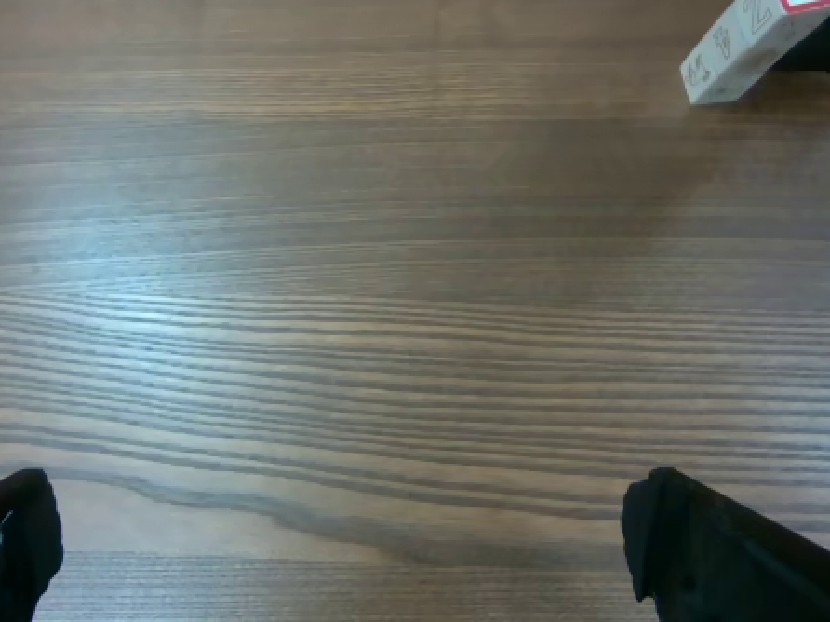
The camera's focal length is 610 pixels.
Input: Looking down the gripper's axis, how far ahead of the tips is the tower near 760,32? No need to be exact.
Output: About 26 cm
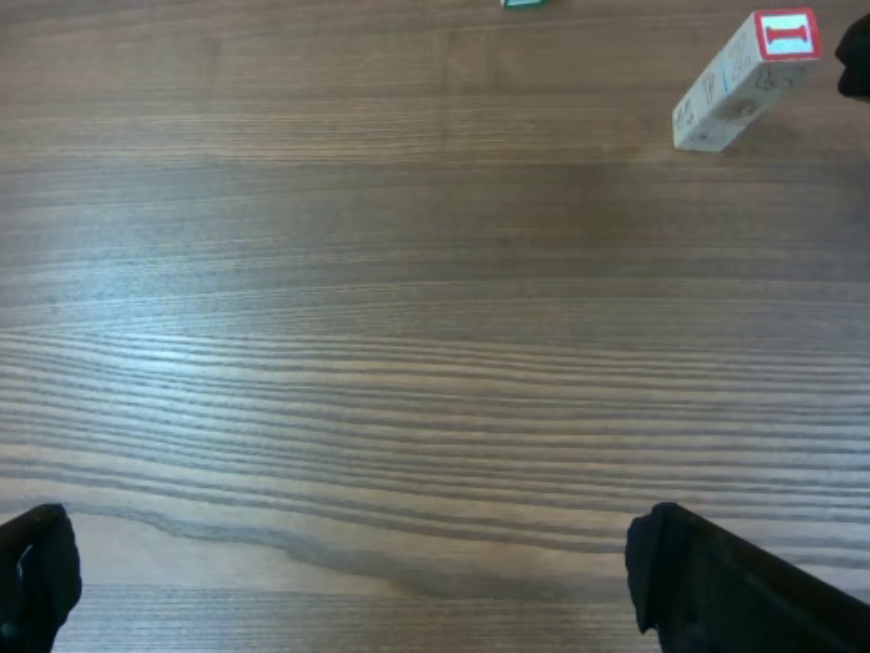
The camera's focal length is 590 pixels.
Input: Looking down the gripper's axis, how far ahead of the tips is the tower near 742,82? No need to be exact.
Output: About 26 cm
